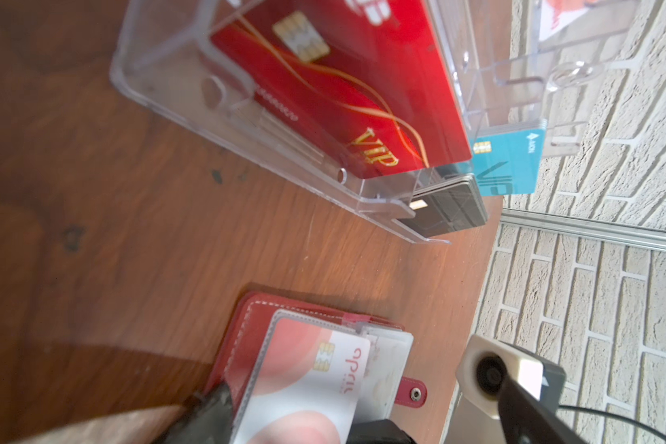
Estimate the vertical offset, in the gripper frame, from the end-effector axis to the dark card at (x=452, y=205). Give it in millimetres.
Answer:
Up: 36 millimetres
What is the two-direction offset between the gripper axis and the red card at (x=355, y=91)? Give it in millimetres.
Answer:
Left: 2 millimetres, up: 88 millimetres
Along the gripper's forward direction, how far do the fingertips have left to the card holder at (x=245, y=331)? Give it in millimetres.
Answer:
11 millimetres
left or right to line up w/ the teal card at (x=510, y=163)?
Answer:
Right
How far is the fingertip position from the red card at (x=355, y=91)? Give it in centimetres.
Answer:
9.1 centimetres
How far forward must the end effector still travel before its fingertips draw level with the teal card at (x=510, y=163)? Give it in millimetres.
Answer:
89 millimetres
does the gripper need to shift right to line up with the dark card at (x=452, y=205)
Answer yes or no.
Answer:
Yes
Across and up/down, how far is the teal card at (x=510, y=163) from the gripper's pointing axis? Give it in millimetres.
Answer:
Right: 82 millimetres, up: 56 millimetres
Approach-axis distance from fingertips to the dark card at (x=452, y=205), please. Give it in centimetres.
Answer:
7.9 centimetres
